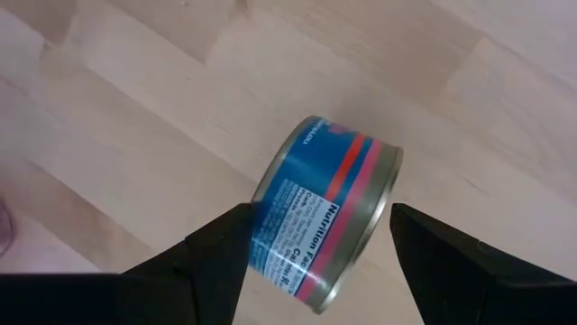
> Work out how much the end effector should move sideways and vertically to point at the tuna can.
Shift 0.1cm to the right and 1.0cm up.
> What is the depth value of the tuna can?
I'd estimate 10.4cm.
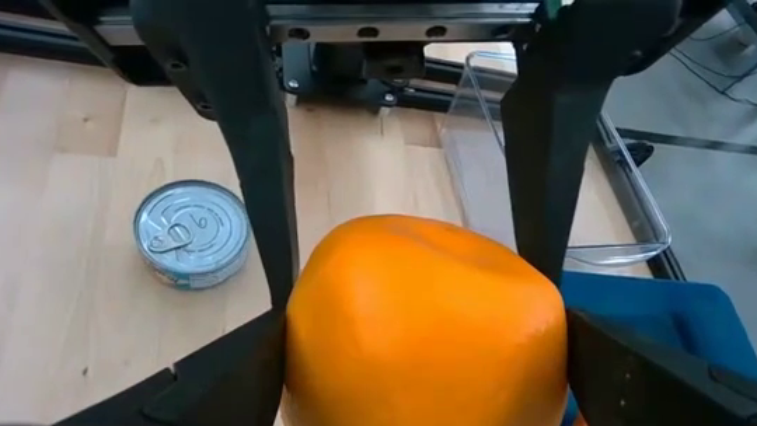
> What is the depth value of the can?
I'd estimate 35.6cm.
